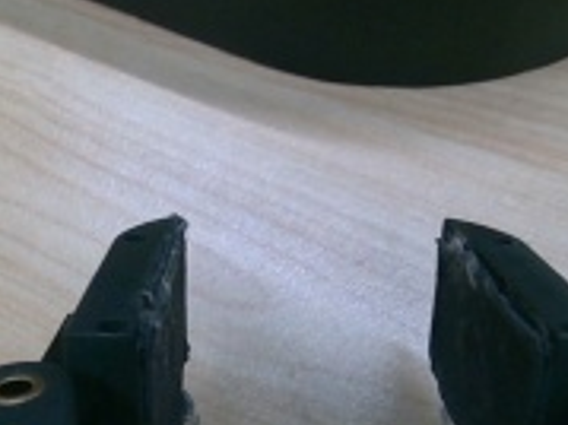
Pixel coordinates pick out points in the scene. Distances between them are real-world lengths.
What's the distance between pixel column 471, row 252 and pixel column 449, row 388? about 1.2 inches
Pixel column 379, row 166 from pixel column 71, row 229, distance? about 2.4 inches
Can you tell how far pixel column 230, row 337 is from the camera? about 4.7 inches
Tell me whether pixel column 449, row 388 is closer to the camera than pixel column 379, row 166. yep
